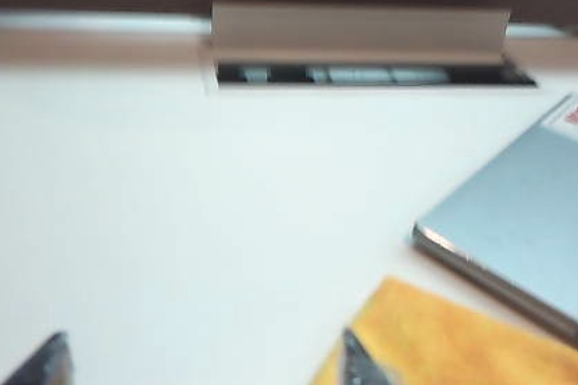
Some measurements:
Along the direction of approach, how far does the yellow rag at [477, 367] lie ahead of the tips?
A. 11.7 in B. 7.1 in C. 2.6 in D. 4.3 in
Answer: B
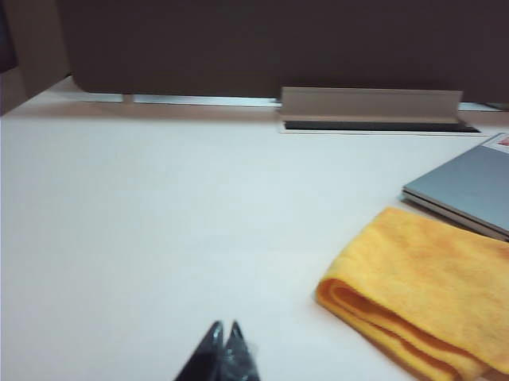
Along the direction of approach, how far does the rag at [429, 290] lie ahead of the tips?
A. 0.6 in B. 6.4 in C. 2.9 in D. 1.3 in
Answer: B
